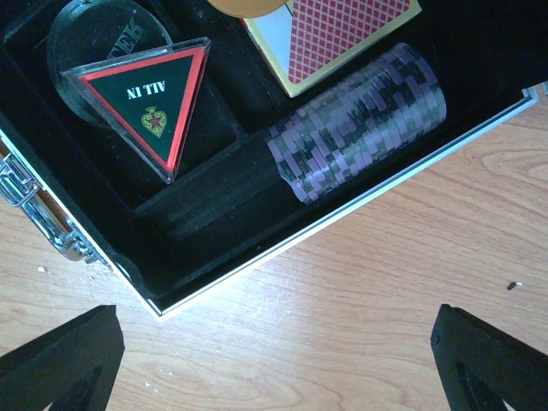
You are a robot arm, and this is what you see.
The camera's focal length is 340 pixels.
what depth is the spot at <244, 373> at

225 millimeters

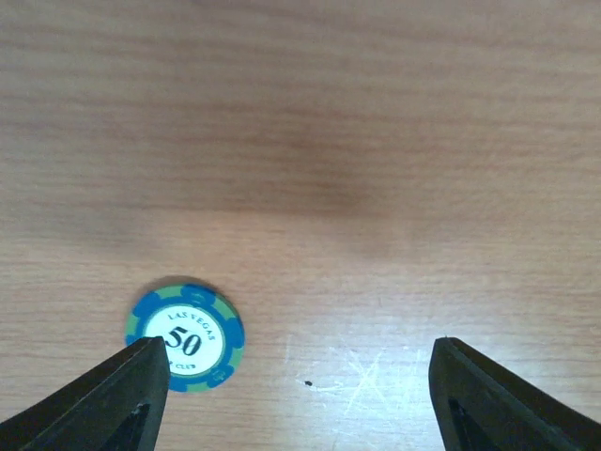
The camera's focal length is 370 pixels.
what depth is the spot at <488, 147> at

110 millimeters

